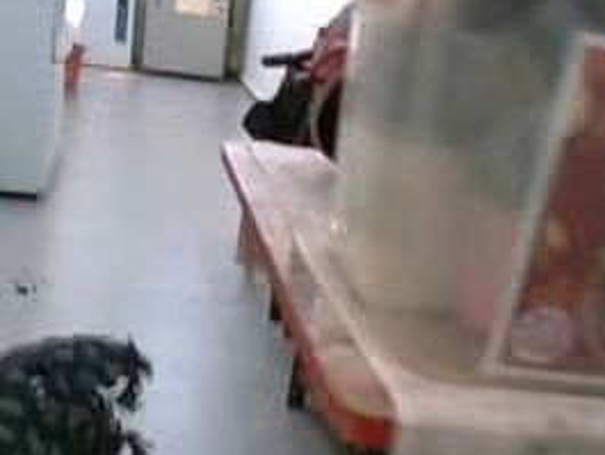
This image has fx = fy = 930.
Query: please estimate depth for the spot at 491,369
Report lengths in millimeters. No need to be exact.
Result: 485mm.
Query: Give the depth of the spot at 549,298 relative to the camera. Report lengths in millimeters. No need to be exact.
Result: 484mm.
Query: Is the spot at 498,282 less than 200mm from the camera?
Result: No.
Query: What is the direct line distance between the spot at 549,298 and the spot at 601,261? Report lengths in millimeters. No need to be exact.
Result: 33mm.
